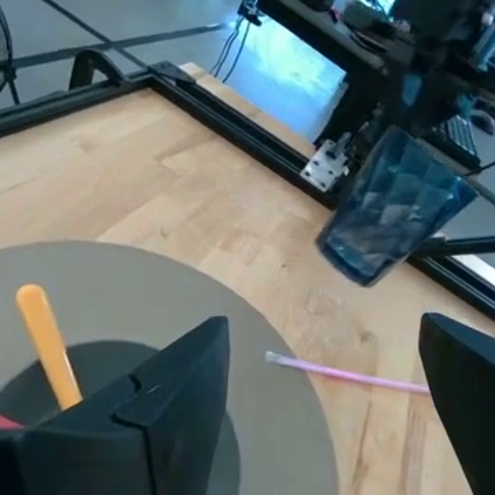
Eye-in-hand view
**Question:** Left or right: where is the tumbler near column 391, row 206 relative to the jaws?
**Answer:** right

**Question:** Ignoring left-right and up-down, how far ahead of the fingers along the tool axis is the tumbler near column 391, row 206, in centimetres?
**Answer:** 24.8 centimetres

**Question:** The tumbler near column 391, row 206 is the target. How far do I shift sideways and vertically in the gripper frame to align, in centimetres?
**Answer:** 7.6 centimetres to the right and 3.1 centimetres down

